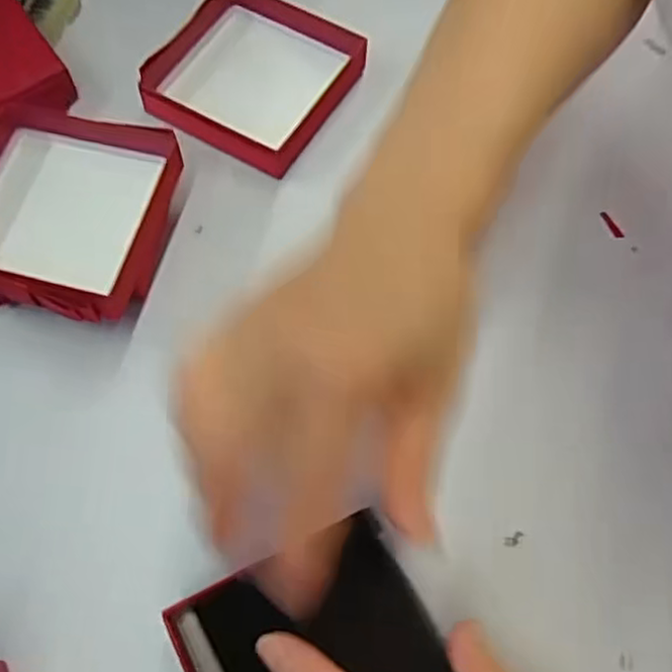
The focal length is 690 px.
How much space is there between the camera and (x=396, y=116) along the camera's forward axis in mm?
275

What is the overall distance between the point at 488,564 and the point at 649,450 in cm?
9.3

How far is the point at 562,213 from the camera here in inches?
14.92

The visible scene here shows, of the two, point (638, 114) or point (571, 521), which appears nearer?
point (571, 521)

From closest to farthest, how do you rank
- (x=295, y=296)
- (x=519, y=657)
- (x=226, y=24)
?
(x=295, y=296) → (x=519, y=657) → (x=226, y=24)

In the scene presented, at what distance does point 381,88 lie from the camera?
1.372ft

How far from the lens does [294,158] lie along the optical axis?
0.380 meters

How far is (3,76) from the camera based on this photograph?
380 mm

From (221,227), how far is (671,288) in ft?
0.743

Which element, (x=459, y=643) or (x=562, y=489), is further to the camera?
(x=562, y=489)

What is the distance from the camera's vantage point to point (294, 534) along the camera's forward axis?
207 millimetres

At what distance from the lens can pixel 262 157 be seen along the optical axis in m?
0.376

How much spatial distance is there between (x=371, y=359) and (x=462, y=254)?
6.1 cm

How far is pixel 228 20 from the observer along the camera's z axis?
0.416 metres

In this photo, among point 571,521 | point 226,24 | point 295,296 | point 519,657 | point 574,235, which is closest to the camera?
point 295,296

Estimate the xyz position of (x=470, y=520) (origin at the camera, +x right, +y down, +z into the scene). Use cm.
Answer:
(5.8, 8.1, 30.1)

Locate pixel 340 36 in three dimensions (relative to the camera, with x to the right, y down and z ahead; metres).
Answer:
(0.001, -0.164, 0.409)

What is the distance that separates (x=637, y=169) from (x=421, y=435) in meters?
0.244

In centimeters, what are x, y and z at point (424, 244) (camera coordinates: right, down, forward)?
(3.0, -3.1, 24.5)

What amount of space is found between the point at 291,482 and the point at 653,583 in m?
0.185

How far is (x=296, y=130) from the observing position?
0.373 m

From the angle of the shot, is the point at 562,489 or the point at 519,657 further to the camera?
the point at 562,489

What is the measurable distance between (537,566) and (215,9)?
1.133 ft
